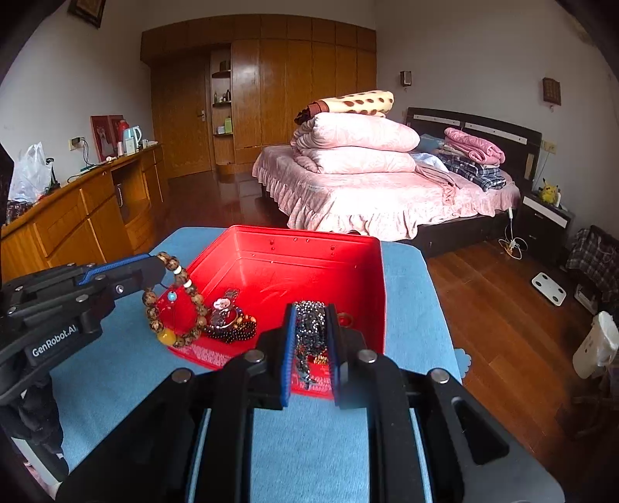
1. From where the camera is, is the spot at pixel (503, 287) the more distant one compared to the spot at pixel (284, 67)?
no
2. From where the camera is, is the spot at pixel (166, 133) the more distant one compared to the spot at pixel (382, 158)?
yes
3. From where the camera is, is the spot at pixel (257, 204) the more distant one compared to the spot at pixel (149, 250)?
yes
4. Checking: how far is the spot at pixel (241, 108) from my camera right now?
2.8 m
